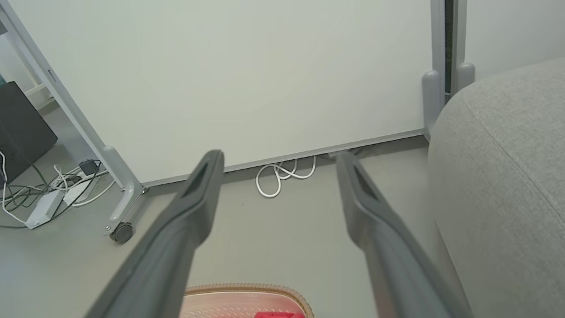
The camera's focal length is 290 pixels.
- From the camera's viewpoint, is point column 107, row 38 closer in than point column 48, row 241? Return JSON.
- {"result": true}
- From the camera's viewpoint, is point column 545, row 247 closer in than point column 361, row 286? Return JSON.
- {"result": true}
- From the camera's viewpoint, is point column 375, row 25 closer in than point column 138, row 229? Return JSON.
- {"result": true}
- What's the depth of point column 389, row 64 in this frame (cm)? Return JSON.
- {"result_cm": 68.5}
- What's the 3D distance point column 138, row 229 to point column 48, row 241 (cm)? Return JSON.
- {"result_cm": 40.2}
